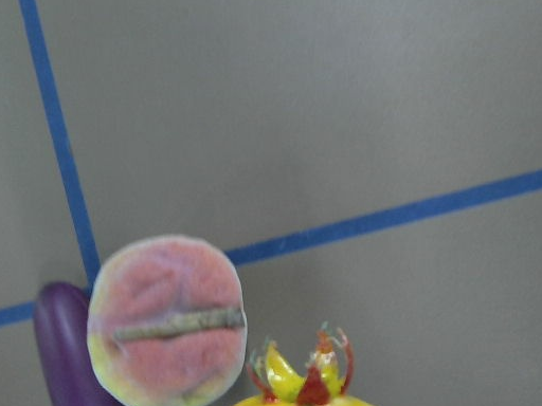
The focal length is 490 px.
Of the surface at (121, 349) and the surface at (107, 70), the one in front from the camera's view is the surface at (121, 349).
The surface at (314, 151) is at a depth of 11 in.
The surface at (519, 296) appears at a camera distance of 10 in.
The distance from the surface at (200, 253) to the surface at (314, 151) is 3 in.
Seen from the camera, the surface at (200, 253) lies at a depth of 9 in.
